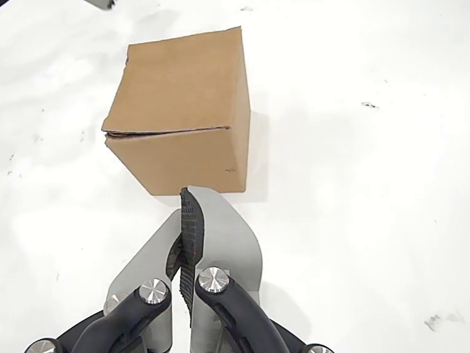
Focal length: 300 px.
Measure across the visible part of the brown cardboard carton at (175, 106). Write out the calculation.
True size ≈ 11.0 cm
Opposite edges: (172, 38), (179, 192)
Size in the image = sqrt((179 - 172)^2 + (192 - 38)^2) = 154 px
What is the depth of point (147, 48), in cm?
20.8
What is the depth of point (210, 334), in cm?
8.0
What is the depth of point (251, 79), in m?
0.272
